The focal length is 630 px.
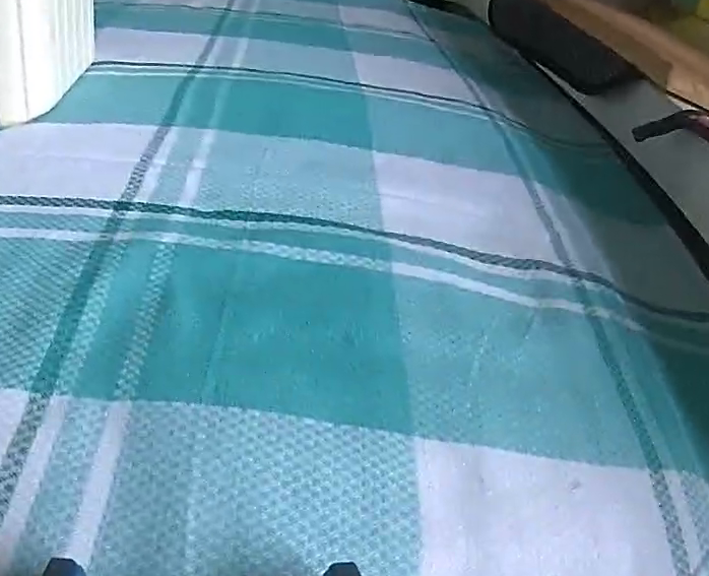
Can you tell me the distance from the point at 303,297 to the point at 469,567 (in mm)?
97

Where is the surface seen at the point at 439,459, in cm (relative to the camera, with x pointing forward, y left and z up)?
(15.5, -2.3, -4.3)

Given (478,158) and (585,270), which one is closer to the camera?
(585,270)

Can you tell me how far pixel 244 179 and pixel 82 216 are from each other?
0.068m

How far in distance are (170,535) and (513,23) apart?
0.532 m

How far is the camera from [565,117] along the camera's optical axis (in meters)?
0.426

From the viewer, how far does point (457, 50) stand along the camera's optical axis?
20.01 inches

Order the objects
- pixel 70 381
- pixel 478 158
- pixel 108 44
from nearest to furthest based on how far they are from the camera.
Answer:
pixel 70 381, pixel 478 158, pixel 108 44

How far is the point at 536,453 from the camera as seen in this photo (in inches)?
6.50

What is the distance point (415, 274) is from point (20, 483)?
145 mm

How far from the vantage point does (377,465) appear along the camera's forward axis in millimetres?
150

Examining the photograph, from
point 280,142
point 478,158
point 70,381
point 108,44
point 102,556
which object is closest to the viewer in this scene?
point 102,556

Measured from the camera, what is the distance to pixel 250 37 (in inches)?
16.78

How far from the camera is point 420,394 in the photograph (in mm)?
172

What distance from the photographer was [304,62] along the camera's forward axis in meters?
0.391

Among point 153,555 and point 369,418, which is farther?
point 369,418

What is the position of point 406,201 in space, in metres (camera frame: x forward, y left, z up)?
(0.261, -0.023, 0.036)

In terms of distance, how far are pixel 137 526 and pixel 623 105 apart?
368mm

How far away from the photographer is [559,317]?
0.220m

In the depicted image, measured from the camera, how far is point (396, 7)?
2.011 feet

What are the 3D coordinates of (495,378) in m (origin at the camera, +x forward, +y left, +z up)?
(0.185, -0.043, -0.026)

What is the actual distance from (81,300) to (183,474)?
70mm

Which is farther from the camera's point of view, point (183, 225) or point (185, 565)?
point (183, 225)
